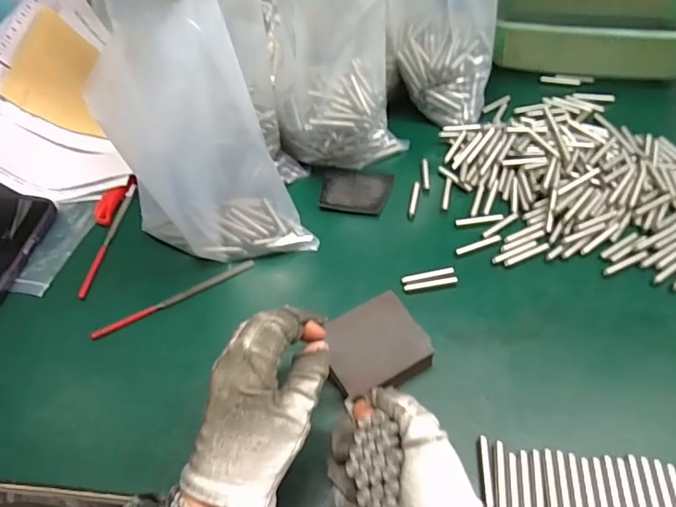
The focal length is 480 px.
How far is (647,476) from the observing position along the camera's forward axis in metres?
0.323

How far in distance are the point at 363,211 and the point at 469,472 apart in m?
0.277

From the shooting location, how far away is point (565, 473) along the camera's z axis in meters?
0.327

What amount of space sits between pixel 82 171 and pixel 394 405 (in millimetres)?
524

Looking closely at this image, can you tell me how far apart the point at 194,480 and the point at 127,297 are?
27.0cm

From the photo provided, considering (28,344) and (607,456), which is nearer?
(607,456)

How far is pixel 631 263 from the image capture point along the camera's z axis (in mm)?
442

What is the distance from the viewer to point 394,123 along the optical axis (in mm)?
608

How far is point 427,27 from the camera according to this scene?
0.588m

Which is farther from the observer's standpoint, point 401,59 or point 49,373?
point 401,59

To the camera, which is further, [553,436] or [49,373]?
[49,373]

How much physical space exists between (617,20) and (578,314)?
57.5 centimetres

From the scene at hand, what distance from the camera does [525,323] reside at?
0.408m

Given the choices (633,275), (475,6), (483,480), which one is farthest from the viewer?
(475,6)

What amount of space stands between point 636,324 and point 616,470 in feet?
0.420

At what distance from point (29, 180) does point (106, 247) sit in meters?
0.145

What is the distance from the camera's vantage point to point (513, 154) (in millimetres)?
538

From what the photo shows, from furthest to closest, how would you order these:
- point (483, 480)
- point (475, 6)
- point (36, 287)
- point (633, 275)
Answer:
point (475, 6)
point (36, 287)
point (633, 275)
point (483, 480)

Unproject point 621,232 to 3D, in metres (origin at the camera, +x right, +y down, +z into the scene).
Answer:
(0.274, -0.020, 0.465)

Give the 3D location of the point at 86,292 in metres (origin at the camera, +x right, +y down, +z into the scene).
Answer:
(-0.246, 0.038, 0.476)

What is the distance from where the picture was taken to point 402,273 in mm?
462

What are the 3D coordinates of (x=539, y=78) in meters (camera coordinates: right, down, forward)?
(0.279, -0.242, 0.670)

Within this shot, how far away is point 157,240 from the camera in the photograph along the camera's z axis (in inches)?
20.13
